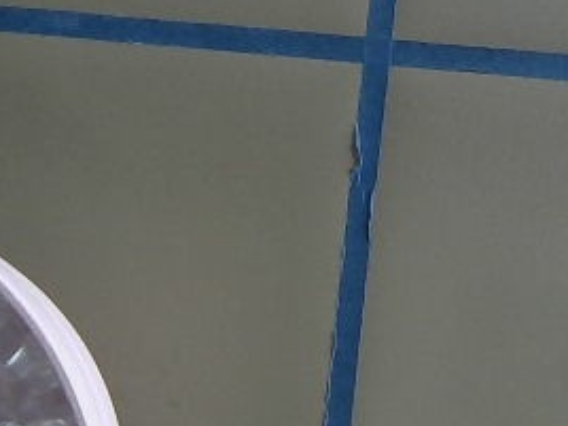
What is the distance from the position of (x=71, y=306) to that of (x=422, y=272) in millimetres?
136

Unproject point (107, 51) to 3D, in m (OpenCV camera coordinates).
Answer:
(-0.068, -0.062, 0.388)

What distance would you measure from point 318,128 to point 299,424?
0.11 m

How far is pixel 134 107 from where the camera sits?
15.18 inches

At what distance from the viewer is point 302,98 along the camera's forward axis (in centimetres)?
37.4

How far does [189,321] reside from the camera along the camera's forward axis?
38.0 centimetres

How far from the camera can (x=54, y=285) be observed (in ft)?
1.28

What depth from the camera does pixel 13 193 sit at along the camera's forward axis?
39.4 cm

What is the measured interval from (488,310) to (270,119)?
110mm

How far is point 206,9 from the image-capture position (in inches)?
15.01

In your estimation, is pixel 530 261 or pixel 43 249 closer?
pixel 530 261

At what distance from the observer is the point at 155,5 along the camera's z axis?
15.16 inches

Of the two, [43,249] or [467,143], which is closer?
[467,143]

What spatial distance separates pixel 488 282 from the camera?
360mm

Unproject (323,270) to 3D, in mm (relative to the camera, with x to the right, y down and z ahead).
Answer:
(15, 22, 371)

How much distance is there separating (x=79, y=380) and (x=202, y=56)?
139 mm

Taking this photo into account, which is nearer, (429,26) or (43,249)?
(429,26)

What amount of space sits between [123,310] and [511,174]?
0.16 m

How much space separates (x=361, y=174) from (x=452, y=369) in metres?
0.08

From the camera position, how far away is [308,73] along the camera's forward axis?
14.71 inches

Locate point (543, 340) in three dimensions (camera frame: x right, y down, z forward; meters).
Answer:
(0.096, 0.047, 0.356)
